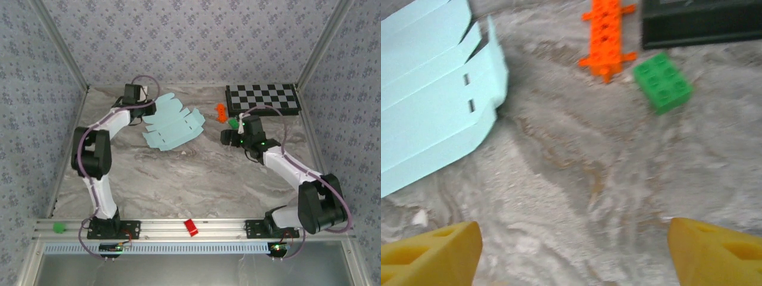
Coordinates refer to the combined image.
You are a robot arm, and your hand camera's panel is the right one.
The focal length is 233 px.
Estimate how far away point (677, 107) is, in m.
0.214
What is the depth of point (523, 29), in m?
0.301
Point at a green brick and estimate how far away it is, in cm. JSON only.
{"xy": [662, 81], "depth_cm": 20.4}
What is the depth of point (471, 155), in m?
0.262
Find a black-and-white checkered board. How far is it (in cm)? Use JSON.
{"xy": [702, 24], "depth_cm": 20.6}
